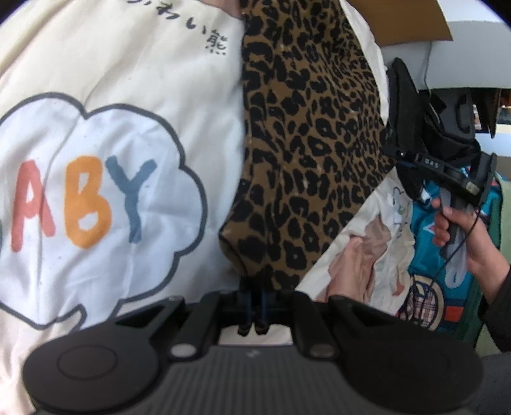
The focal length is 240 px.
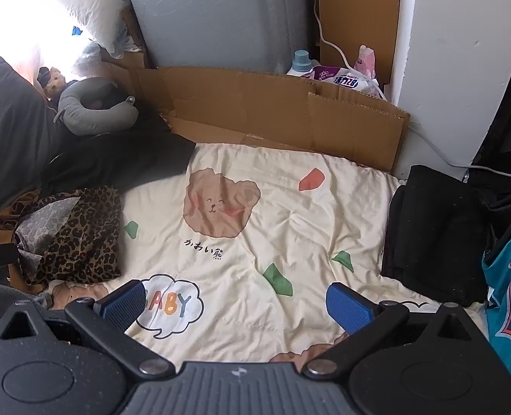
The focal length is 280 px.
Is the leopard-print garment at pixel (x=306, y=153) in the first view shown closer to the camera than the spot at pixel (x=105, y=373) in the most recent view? no
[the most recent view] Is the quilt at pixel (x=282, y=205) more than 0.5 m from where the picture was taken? yes
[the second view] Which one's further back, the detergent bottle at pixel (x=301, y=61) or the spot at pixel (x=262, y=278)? the detergent bottle at pixel (x=301, y=61)
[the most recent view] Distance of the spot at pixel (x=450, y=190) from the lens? ~0.587 m
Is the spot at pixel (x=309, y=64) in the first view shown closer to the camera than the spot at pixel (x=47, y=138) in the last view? yes
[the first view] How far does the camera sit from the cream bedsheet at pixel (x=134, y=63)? ~0.101 m
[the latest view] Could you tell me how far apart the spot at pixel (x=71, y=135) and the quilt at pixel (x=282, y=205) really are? ~0.718 m
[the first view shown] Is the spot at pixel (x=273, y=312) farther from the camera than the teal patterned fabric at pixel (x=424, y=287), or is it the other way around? the teal patterned fabric at pixel (x=424, y=287)
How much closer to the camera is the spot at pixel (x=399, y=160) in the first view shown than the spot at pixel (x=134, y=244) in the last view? 0.371 m
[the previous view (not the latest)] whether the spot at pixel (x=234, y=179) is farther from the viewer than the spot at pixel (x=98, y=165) yes
